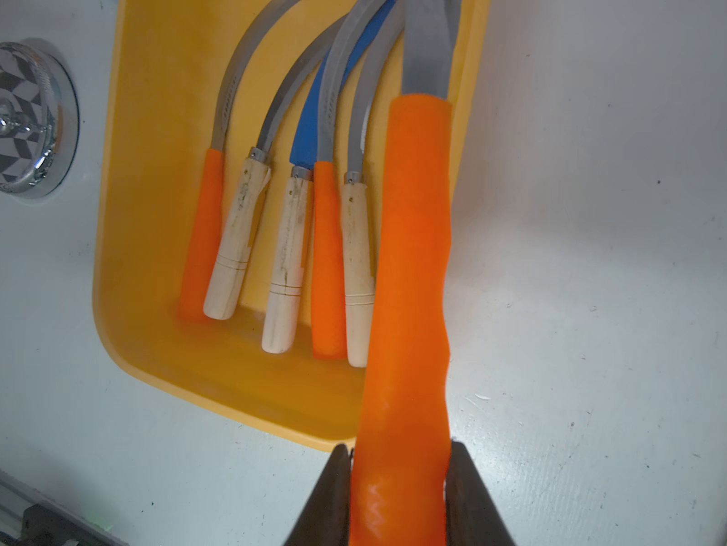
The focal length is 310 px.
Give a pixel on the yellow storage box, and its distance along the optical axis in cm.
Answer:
(136, 198), 23.8 cm

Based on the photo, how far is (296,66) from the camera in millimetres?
240

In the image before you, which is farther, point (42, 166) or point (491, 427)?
point (42, 166)

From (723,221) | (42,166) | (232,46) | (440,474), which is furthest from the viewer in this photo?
(42,166)

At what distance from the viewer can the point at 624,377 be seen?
0.196 m

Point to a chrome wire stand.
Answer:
(19, 118)

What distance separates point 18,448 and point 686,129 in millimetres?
682

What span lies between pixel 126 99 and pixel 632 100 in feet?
1.112

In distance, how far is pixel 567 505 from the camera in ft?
0.678

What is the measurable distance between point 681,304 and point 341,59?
0.271m

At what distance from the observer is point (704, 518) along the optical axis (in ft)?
0.607

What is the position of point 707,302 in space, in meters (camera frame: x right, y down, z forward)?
(0.211, 0.017, 0.183)

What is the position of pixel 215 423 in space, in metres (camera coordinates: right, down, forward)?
(-0.135, 0.129, 0.280)

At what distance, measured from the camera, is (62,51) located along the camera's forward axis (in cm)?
32.3

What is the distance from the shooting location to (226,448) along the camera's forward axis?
278 millimetres

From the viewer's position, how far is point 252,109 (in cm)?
25.3

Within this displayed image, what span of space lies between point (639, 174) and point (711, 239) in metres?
0.055

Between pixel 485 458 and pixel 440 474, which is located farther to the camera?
pixel 485 458

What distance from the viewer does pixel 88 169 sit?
12.56 inches
